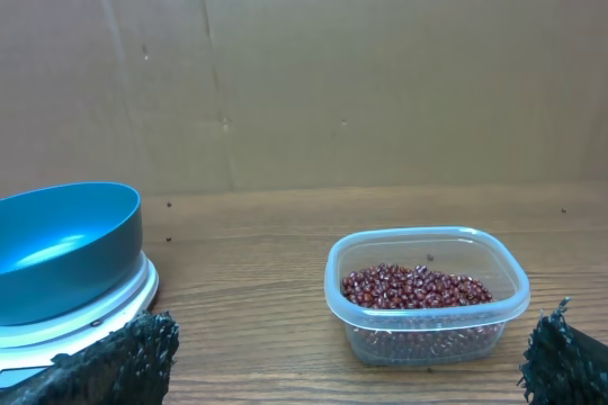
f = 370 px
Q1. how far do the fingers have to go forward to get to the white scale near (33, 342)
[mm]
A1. roughly 142 mm

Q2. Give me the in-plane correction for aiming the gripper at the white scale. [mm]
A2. left: 258 mm, down: 151 mm

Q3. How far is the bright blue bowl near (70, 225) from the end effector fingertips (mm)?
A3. roughly 431 mm

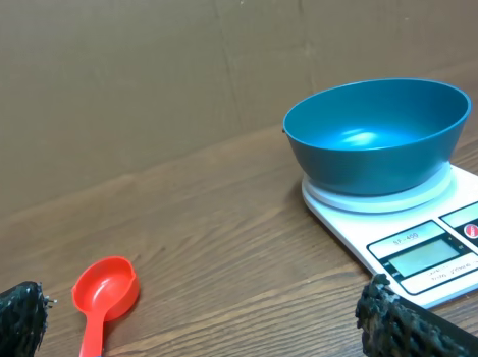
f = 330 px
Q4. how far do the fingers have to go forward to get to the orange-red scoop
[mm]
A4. roughly 193 mm

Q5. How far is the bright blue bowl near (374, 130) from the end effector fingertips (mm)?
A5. roughly 382 mm

